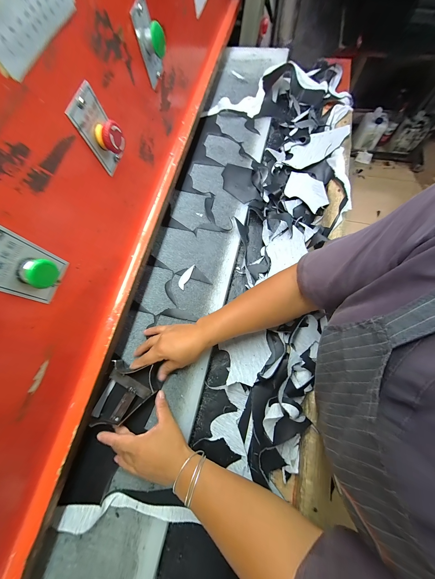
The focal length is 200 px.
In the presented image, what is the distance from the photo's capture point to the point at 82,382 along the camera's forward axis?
348 millimetres

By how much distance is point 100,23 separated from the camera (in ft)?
0.834

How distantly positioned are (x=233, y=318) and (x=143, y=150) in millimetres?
367

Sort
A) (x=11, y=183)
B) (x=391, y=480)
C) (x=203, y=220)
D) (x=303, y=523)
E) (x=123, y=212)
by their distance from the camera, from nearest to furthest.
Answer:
1. (x=391, y=480)
2. (x=11, y=183)
3. (x=303, y=523)
4. (x=123, y=212)
5. (x=203, y=220)

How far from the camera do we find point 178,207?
0.532 m

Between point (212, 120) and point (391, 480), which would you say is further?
point (212, 120)

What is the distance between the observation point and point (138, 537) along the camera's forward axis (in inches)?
13.08

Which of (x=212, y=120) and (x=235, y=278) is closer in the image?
(x=235, y=278)

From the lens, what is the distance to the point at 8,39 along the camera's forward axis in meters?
0.177

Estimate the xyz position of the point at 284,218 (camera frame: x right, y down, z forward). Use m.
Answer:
(0.159, -0.169, 0.482)

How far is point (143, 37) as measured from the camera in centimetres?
32.3

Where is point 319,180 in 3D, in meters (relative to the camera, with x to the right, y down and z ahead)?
(0.265, -0.283, 0.527)

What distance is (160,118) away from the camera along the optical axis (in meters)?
0.419

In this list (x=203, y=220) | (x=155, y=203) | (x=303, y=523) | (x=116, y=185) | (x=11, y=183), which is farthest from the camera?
(x=203, y=220)

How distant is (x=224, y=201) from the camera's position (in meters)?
0.530

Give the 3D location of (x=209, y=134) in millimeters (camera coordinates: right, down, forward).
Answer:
(-24, -464, 605)

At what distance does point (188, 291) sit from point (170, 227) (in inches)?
7.12

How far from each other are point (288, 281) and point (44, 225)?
349 mm

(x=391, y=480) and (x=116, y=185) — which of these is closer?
(x=391, y=480)

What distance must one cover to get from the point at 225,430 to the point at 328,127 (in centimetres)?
79.7

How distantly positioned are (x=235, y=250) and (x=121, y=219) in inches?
9.81

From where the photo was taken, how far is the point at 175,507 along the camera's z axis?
1.117ft

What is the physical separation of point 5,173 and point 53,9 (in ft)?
0.573
